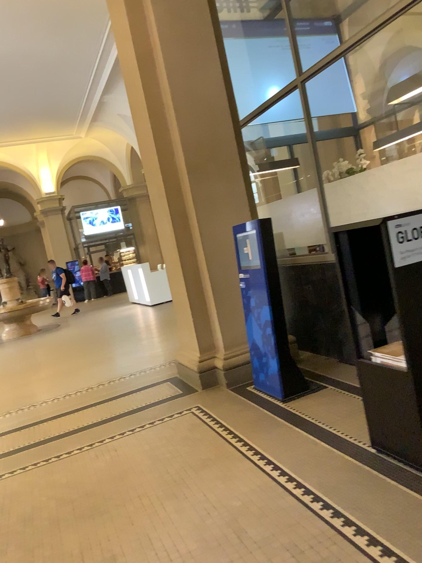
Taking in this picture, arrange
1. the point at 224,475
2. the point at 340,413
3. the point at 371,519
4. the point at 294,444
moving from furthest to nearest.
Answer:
the point at 340,413 → the point at 294,444 → the point at 224,475 → the point at 371,519

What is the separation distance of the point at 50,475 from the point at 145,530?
3.81ft

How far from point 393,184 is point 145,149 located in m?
2.27

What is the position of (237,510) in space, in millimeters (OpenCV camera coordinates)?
(124, 1117, 2258)

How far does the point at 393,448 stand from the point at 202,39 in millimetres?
3678

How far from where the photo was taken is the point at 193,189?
4195mm

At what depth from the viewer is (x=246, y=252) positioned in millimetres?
3658

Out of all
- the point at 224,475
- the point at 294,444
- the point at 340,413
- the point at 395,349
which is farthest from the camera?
the point at 340,413

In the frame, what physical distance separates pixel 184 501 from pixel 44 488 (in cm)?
107

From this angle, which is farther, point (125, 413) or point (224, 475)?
point (125, 413)

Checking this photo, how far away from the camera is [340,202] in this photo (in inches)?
153

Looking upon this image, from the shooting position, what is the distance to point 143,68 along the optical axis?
4.28m

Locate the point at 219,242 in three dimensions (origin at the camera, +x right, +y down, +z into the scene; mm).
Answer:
(74, -350, 4297)

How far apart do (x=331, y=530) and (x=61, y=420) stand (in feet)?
9.63

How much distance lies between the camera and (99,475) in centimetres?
295

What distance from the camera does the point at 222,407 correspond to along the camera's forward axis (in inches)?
145

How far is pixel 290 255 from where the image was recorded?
472cm

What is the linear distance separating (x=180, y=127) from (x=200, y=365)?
2190mm

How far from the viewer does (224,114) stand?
4.31m

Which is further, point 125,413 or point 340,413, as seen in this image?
point 125,413

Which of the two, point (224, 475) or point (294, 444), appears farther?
point (294, 444)

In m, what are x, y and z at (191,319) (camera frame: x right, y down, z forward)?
(-0.20, 0.37, 4.42)

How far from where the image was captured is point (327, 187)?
4090 mm
